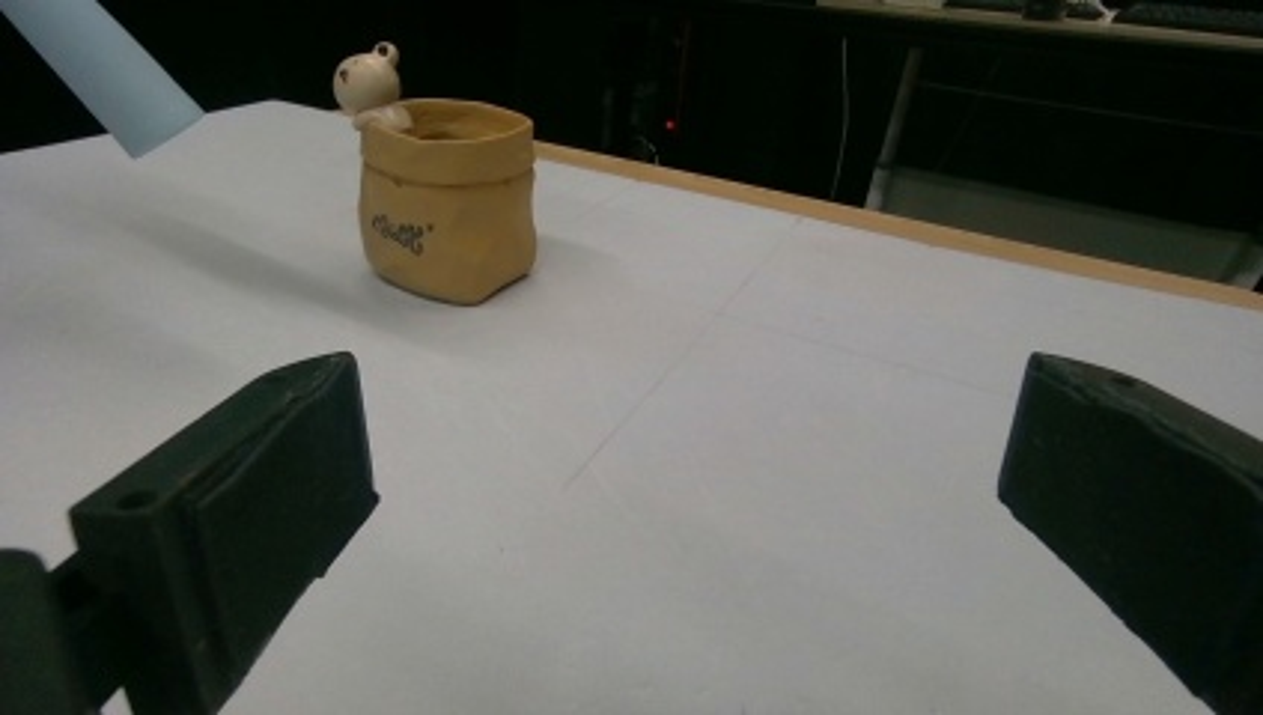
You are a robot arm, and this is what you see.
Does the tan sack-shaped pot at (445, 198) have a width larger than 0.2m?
No.
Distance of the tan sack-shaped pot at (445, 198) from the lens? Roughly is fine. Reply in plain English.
Measured from the camera, the tan sack-shaped pot at (445, 198) is 0.28m away.
